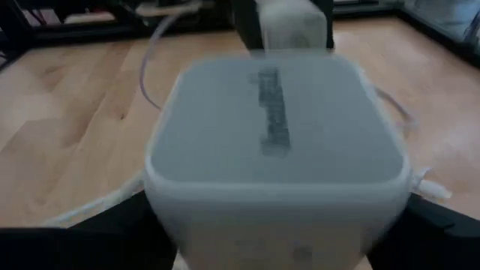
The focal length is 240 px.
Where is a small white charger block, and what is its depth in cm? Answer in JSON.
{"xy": [279, 181], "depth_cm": 4.8}
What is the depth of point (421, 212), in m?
0.06
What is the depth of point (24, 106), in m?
0.33
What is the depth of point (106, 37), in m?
0.46
